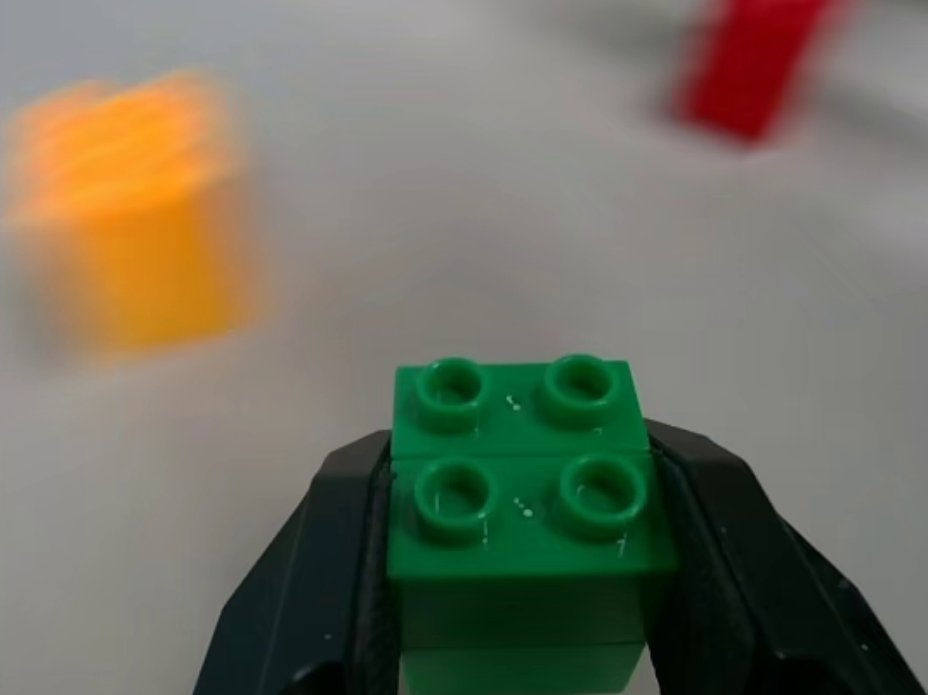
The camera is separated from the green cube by 7.6 centimetres.
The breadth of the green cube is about 3.1 centimetres.
